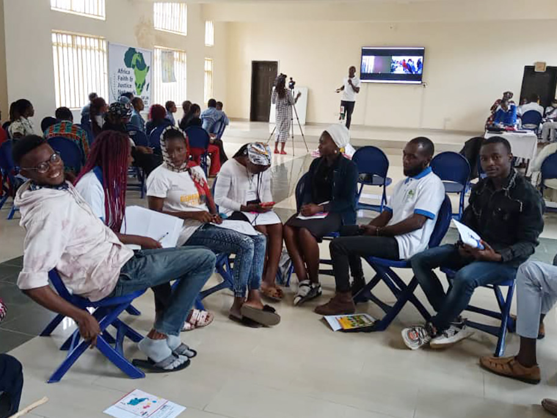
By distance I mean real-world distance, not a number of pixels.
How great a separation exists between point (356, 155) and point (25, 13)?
603 cm

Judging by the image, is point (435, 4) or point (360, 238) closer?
point (360, 238)

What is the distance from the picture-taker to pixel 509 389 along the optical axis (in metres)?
2.34

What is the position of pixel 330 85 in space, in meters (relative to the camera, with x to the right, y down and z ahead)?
(1.56, -3.69, 15.34)

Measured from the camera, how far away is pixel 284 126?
10078 mm

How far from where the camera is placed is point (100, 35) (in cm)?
1002

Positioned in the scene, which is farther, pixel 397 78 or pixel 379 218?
pixel 397 78

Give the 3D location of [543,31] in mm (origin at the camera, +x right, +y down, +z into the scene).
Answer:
(6892, -4607, 13277)

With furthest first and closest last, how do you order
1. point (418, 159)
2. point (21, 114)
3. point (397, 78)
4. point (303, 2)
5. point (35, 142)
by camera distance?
point (397, 78) > point (303, 2) > point (21, 114) > point (418, 159) > point (35, 142)

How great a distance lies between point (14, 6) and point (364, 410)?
828cm

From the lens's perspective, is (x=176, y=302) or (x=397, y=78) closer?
(x=176, y=302)

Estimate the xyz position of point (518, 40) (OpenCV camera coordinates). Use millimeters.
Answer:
(6358, -4451, 13535)

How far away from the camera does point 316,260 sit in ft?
10.8

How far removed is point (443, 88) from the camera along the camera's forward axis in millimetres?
14365

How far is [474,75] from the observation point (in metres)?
14.0

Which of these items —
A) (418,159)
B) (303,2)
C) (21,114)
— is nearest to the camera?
(418,159)

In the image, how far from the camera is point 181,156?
2946mm

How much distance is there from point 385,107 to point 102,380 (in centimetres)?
1380

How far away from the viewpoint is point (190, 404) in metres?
2.14

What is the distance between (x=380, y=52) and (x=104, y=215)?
13.6m

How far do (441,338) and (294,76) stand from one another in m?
13.8

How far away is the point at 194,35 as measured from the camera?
13.4 meters

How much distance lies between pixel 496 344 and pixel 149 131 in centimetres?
548
